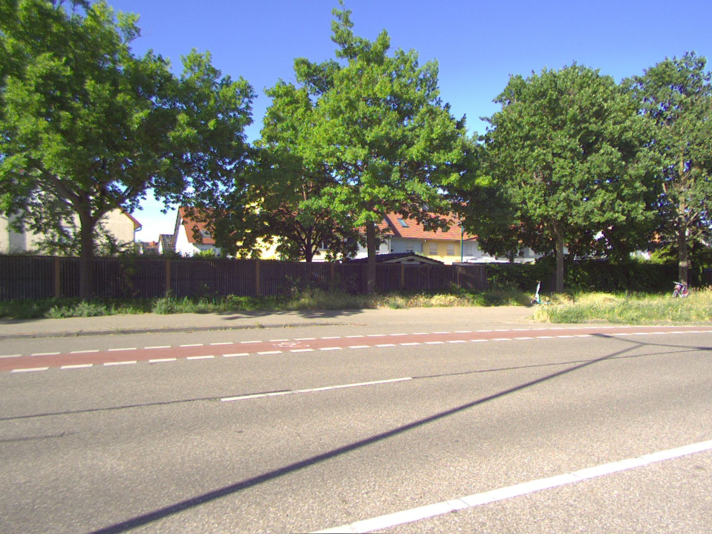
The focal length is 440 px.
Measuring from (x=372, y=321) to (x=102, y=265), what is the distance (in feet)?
36.9

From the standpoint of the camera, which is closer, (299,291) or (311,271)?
(299,291)

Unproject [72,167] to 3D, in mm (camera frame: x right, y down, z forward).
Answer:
(-8034, -2713, 12169)

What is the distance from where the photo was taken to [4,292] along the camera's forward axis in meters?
15.8

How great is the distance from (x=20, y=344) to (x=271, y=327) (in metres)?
6.05

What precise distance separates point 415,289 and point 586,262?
662 inches

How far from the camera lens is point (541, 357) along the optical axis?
27.6 feet

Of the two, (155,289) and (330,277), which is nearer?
(155,289)

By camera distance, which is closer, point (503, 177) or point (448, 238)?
point (503, 177)

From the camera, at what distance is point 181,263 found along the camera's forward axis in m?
18.9

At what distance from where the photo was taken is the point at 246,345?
9571 mm

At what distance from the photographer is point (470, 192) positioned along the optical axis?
1913 centimetres

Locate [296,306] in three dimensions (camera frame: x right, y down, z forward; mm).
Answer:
(-2507, 1580, 18203)

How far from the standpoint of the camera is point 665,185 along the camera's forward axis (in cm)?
3414

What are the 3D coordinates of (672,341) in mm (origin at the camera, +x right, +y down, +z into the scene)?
(7478, 1705, 10612)

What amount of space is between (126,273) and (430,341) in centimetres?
1300

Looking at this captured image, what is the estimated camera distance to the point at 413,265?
24311 millimetres

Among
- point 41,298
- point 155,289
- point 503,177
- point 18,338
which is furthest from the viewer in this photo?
point 503,177

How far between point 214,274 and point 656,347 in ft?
53.7

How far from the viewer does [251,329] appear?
41.7 ft

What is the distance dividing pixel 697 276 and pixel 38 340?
44.8m

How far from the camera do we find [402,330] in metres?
12.3

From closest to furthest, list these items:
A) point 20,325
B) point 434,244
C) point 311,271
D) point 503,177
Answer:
point 20,325
point 311,271
point 503,177
point 434,244
